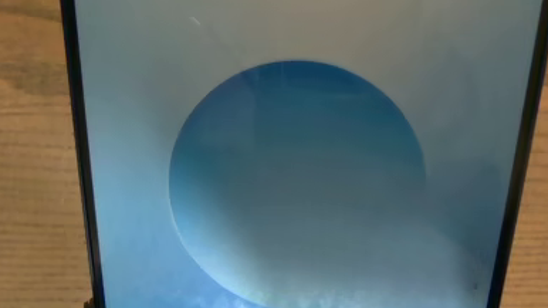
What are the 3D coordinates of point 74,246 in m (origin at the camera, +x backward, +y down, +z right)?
(-0.165, 0.033, -0.071)

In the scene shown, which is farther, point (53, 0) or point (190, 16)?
point (53, 0)

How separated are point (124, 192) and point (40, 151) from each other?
0.09 m

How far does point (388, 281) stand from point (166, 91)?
4.9 centimetres

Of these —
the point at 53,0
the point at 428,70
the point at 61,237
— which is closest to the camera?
the point at 428,70

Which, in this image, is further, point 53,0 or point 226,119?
point 53,0

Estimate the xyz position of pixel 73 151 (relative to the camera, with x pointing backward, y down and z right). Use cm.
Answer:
(-15.1, -0.1, -6.4)

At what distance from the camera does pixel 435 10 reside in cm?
6.6

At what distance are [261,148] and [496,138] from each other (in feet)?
0.12

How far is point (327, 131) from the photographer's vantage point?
7.2 centimetres

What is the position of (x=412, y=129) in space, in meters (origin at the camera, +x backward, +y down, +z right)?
(-0.071, -0.004, 0.022)

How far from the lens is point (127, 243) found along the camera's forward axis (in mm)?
79

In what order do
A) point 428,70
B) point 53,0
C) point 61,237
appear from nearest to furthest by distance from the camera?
point 428,70 → point 53,0 → point 61,237

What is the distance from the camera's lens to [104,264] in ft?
0.27

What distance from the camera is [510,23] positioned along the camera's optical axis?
0.217 feet

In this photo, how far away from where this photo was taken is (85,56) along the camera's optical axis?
0.232 ft

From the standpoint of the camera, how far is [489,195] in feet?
0.24

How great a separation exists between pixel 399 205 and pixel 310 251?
0.056 feet

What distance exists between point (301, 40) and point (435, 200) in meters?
0.03

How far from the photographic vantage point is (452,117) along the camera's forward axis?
70 millimetres

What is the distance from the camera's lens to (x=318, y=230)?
7.7 centimetres

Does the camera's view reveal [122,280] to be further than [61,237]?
No
